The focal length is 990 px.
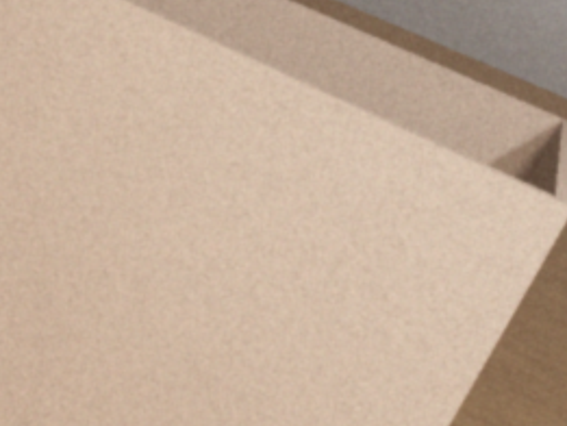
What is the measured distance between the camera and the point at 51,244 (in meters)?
0.303

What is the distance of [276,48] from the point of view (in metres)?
0.473

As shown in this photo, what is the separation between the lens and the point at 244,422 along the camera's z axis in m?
0.297

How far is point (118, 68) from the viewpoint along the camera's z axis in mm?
286
